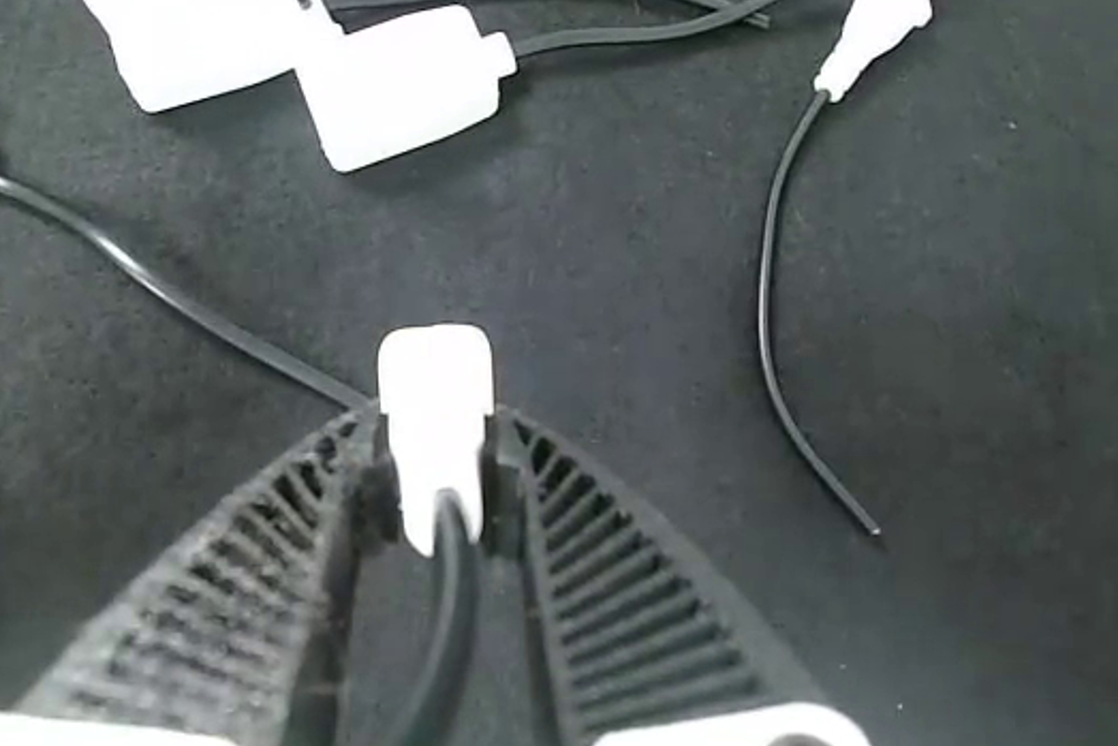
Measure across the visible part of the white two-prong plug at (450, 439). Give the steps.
Real size ~ 1.2 cm
Edge pixels: (390, 443), (483, 437)
Apparent size = sqrt((483 - 390)**2 + (443 - 437)**2) = 93 px
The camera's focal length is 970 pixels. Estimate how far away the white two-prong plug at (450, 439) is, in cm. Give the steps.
Depth = focal length * real size / apparent size = 970 * 1.2 / 93 = 12.5 cm
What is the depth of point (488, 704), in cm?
22.3
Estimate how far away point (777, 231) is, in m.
0.256
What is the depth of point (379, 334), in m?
0.251
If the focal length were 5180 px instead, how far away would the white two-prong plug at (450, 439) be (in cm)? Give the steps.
Depth = focal length * real size / apparent size = 5180 * 1.2 / 93 = 66.8 cm
